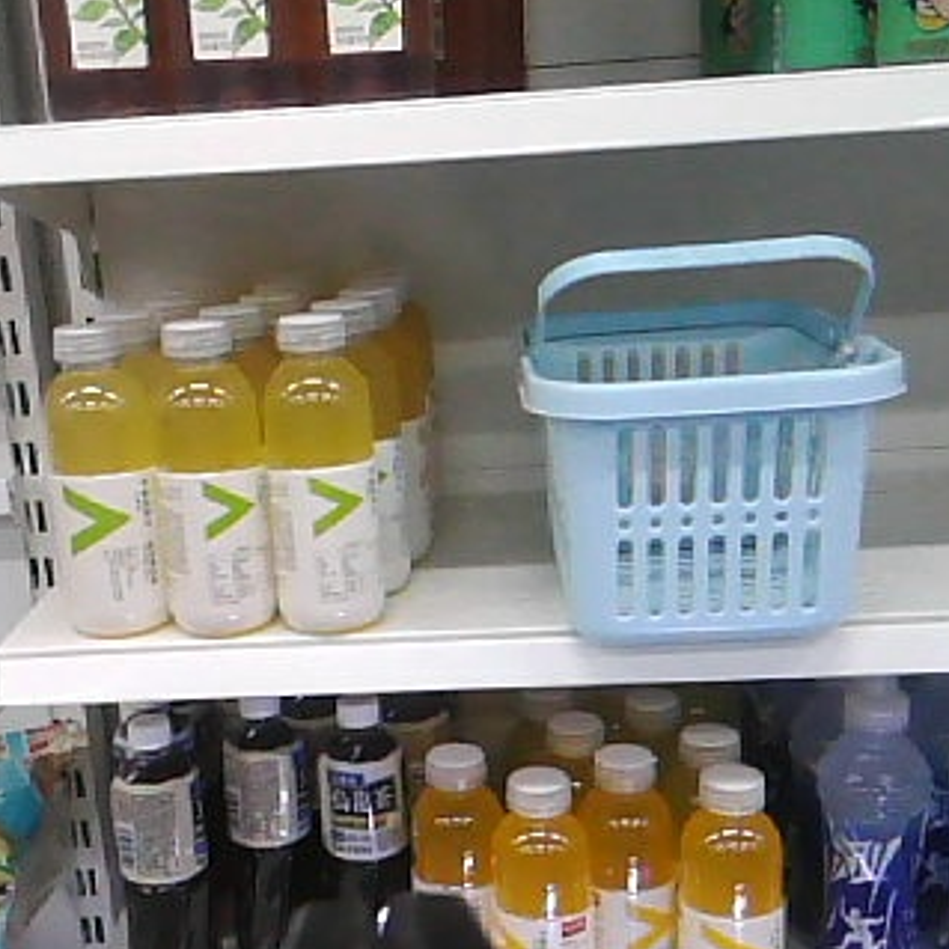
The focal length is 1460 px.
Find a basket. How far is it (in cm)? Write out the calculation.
Pixel: (703, 426)
Opposite edges: (701, 244), (732, 638)
Span in pixels = sqrt((732 - 701)^2 + (638 - 244)^2) = 395 px
True span: about 21.1 cm
Distance = focal length * true span / span in pixels = 1460 * 21.1 / 395 = 78.0 cm
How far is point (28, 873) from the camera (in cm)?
111.7
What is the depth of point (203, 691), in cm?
87.1
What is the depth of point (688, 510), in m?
0.779
